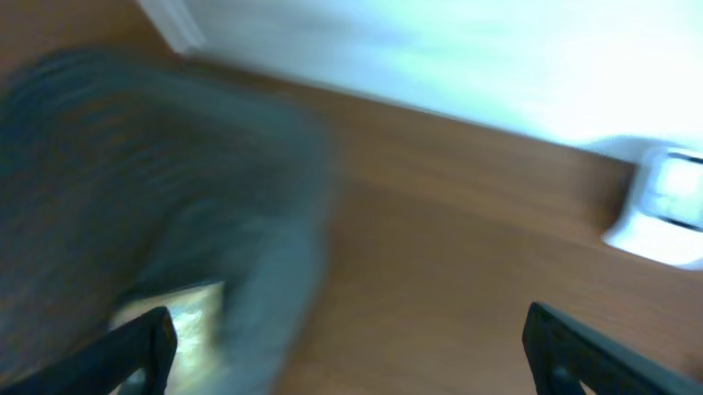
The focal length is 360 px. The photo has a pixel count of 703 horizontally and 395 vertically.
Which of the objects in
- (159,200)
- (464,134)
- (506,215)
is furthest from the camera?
(464,134)

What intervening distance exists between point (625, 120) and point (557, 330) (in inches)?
20.03

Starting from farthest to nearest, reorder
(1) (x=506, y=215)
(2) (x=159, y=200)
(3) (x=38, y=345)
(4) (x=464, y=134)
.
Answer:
(4) (x=464, y=134), (1) (x=506, y=215), (2) (x=159, y=200), (3) (x=38, y=345)

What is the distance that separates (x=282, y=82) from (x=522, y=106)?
0.401 m

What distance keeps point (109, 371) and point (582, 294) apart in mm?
533

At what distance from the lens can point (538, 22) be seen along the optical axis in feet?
1.276

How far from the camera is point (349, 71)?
0.591 metres

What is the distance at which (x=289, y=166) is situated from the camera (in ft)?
1.805

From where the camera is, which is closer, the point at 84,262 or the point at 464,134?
the point at 84,262

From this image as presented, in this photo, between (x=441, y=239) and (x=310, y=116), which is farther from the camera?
(x=310, y=116)

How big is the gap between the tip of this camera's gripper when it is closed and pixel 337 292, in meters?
0.407

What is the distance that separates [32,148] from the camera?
0.406m

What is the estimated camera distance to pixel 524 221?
1.667 feet

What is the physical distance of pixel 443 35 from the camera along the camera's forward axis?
454mm

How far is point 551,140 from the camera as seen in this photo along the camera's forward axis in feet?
1.808

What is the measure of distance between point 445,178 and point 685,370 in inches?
14.47

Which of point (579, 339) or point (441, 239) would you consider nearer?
point (579, 339)

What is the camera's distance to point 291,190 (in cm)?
53.0

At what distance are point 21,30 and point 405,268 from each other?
0.632 meters

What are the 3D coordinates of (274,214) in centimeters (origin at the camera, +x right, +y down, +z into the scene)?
(-11.2, 2.3, 50.9)

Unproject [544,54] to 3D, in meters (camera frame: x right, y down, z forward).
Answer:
(0.228, -0.172, 0.421)

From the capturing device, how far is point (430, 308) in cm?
47.2

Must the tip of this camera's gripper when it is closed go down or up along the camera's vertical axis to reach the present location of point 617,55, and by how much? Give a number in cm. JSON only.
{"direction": "up", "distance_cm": 19.1}

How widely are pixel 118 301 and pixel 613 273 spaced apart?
0.652m

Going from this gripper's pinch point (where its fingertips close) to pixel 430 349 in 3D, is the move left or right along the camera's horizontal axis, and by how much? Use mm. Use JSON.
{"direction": "right", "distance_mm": 99}

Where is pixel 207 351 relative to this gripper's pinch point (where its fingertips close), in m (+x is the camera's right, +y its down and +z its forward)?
(-0.167, 0.143, 0.313)

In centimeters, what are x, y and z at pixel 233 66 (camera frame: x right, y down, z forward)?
(-22.5, -24.9, 67.0)
